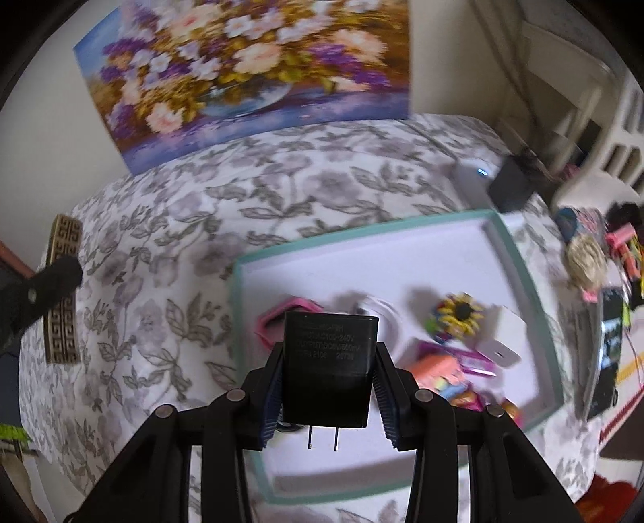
depth at the teal-rimmed tray at (362, 235):
24.2 centimeters
the spot at pixel (452, 254) z-depth:
24.4 centimeters
farther from camera (the spot at pixel (514, 196) vs the spot at pixel (453, 136)):
the spot at pixel (453, 136)
viewer distance to the spot at pixel (388, 412):
8.0 centimeters
